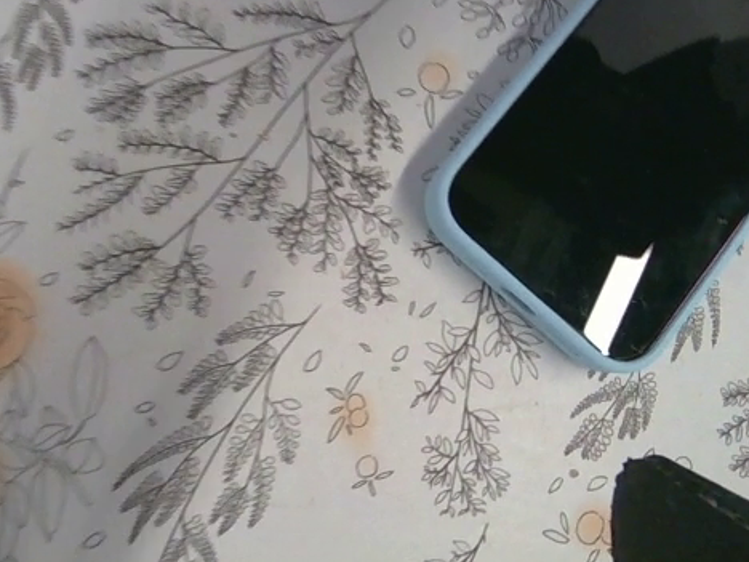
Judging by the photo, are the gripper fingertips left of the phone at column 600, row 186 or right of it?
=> Left
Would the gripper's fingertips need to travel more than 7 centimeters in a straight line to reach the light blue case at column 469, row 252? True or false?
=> True
